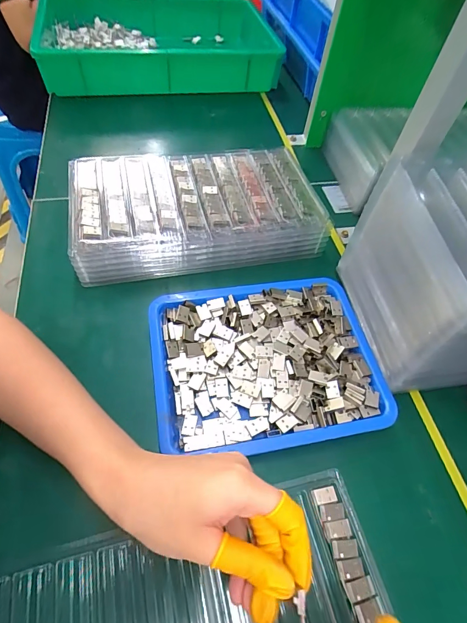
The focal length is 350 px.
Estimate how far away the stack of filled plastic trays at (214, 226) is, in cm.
44.3
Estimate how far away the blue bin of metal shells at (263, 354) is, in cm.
35.3
